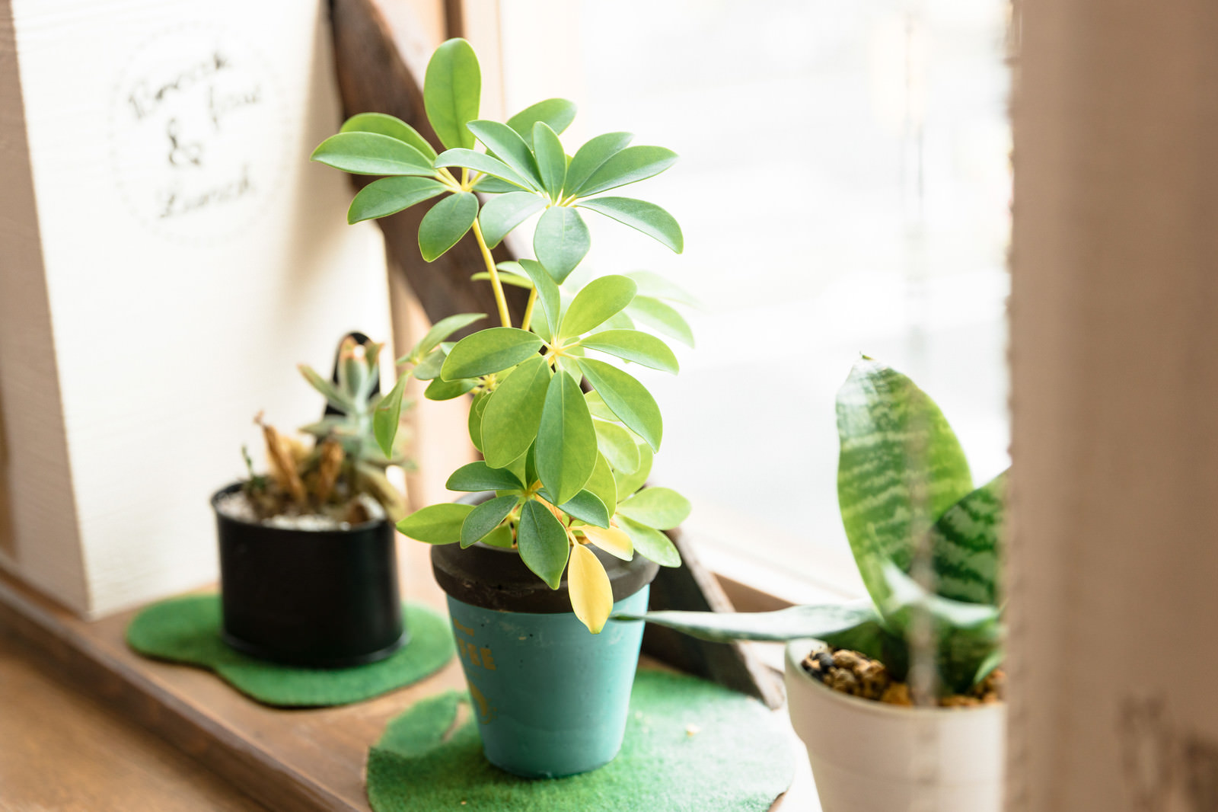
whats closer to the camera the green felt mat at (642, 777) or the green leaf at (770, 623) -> The green leaf.
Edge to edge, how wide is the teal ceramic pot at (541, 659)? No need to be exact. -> 80 mm.
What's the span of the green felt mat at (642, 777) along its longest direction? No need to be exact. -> 182 mm.
